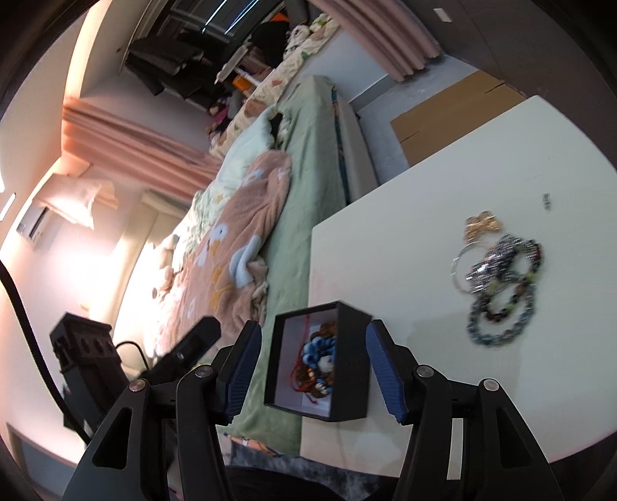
the box at (351, 362) distance from viewpoint: 21 cm
the spot at (118, 215) depth value: 180 cm
depth to the spot at (345, 204): 58 cm
depth of the spot at (161, 282): 140 cm
the spot at (205, 379) or the spot at (248, 300) in front: the spot at (205, 379)
